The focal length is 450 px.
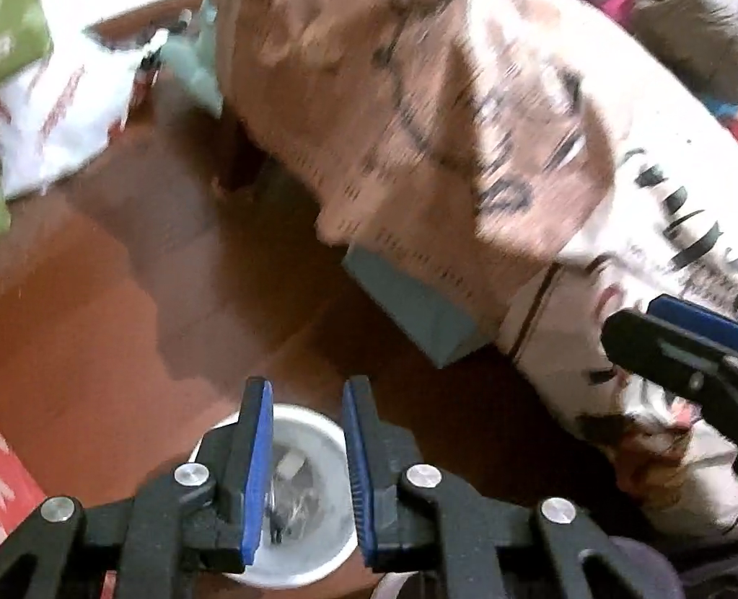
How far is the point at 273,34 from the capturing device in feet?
1.241

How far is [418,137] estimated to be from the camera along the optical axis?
0.323 m

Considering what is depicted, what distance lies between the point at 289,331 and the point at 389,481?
592 mm

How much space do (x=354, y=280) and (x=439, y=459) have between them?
1.049 ft

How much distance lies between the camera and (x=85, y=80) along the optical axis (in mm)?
550

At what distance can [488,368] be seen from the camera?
736 millimetres

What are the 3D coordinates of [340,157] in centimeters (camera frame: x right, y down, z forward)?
(-2.4, -12.5, 37.5)

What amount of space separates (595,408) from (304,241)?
527 millimetres

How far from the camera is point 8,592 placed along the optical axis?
0.131ft

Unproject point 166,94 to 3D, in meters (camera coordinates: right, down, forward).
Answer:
(-0.415, -0.431, 0.783)

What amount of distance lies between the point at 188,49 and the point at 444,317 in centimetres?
64.1

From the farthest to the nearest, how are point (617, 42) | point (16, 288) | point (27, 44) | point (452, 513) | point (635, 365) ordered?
1. point (16, 288)
2. point (617, 42)
3. point (27, 44)
4. point (635, 365)
5. point (452, 513)

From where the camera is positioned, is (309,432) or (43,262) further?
(43,262)

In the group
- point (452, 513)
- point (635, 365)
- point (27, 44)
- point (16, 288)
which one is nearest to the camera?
point (452, 513)

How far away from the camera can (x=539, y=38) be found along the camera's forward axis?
331mm

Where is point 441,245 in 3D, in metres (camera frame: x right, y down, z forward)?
(0.065, -0.048, 0.389)

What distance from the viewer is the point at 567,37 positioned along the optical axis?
38.0 centimetres

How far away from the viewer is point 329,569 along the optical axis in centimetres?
37.4

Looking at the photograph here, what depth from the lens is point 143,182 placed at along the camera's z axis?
26.95 inches

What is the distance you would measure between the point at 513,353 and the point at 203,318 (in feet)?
1.451

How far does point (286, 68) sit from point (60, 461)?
57.5 cm

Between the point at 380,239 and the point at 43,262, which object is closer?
the point at 380,239

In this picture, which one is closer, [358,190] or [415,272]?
[358,190]
